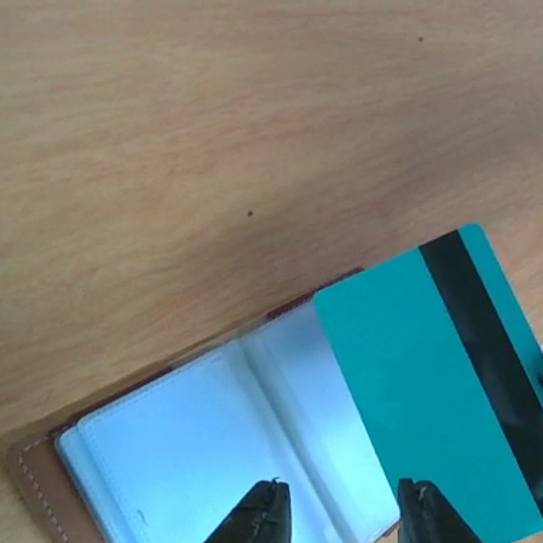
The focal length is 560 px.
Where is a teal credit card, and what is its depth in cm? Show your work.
Location: (436, 348)
Endpoints: (396, 258), (521, 536)
Size in the image = √((521 - 396)² + (536 - 258)²) = 305 px
Physical size ≈ 8.4 cm
Distance = focal length · physical size / size in the image = 560 · 8.4 / 305 = 15.4 cm
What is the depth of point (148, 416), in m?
0.183
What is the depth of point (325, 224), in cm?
26.0
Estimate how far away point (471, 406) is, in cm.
15.5
